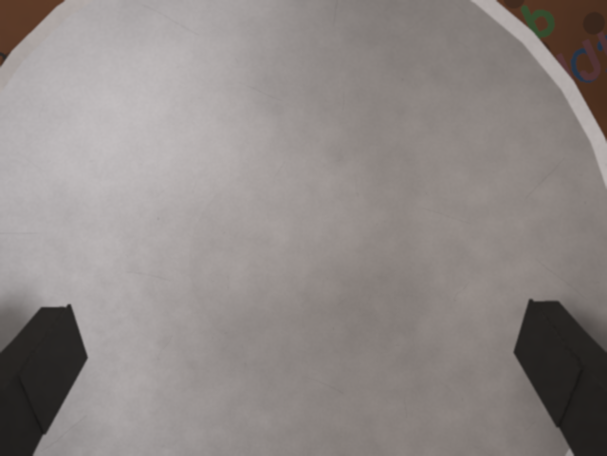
How far away from the viewer does the spot at pixel (313, 135) sit? Reply in plain English.

Maybe 13.6 cm.

How far is the bowl near (298, 223) located from the spot at pixel (1, 73)? Reply in plain English.

It comes to 8.2 cm.

For this image, determine the depth of the spot at pixel (1, 73). Reply in plain English.

9.4 cm.

Depth of the bowl near (298, 223) from the viewer? Reply in plain English.

Around 13.9 cm.

Which one is deeper in the image, the spot at pixel (568, 166) or the spot at pixel (606, 77)? Reply in plain English.

The spot at pixel (606, 77) is deeper.

How far is the spot at pixel (93, 192) away from the spot at pixel (313, 135)? Reply in plain English.

Straight line: 6.5 cm.

